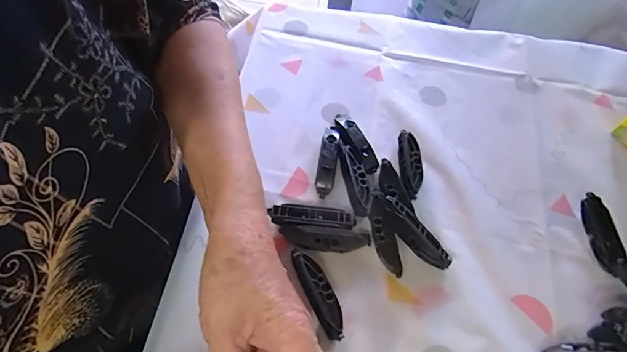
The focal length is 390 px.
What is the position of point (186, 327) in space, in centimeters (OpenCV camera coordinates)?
(-10.2, 12.2, 31.5)

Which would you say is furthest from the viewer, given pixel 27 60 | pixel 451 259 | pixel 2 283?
pixel 451 259

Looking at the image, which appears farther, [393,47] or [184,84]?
[393,47]

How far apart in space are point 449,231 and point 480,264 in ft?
0.132

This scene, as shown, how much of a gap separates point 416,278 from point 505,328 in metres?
0.083

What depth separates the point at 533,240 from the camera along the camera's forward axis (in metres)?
0.378

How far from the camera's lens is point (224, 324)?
0.224 meters

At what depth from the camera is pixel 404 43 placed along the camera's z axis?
0.502 metres

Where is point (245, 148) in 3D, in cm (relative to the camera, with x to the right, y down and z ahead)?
(-5.1, -2.1, 29.3)

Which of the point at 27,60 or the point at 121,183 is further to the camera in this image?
the point at 121,183

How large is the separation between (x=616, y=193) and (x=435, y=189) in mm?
187

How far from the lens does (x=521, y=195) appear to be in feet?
1.334

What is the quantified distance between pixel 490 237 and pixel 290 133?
0.749 feet

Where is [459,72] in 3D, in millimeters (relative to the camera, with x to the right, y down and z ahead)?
(181, -128, 485)

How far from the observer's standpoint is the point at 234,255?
0.235m

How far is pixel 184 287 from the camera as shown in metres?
0.336

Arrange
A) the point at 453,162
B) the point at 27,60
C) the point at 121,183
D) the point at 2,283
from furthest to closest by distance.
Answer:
the point at 453,162
the point at 121,183
the point at 2,283
the point at 27,60

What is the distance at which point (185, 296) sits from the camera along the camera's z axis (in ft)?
1.083

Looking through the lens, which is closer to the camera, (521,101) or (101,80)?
(101,80)

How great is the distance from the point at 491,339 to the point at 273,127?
0.292 metres

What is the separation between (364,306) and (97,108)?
256 mm

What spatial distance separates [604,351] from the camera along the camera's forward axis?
0.306 metres

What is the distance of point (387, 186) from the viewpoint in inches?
15.12
